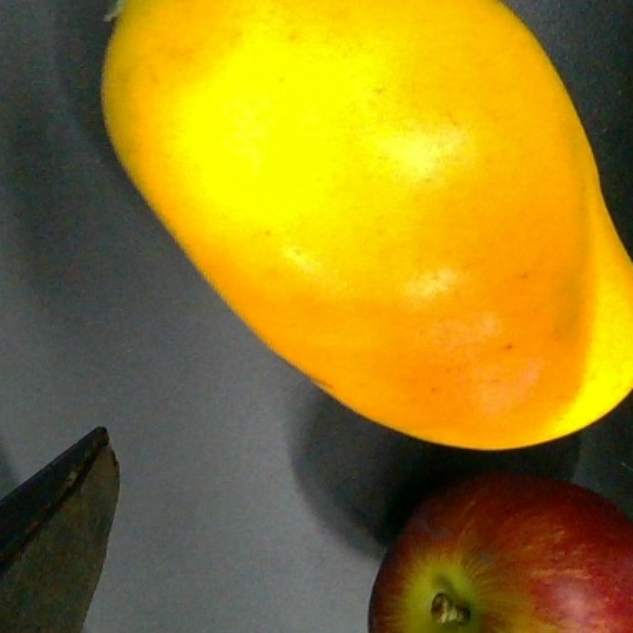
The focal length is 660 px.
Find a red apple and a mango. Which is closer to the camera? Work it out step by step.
Red apple: pixel (527, 588), depth ≈ 13.4 cm
Mango: pixel (369, 171), depth ≈ 8.2 cm
Depths: 8.2 < 13.4
Closer: mango
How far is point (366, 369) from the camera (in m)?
0.10
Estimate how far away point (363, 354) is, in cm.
9.8
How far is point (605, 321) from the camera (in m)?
0.11
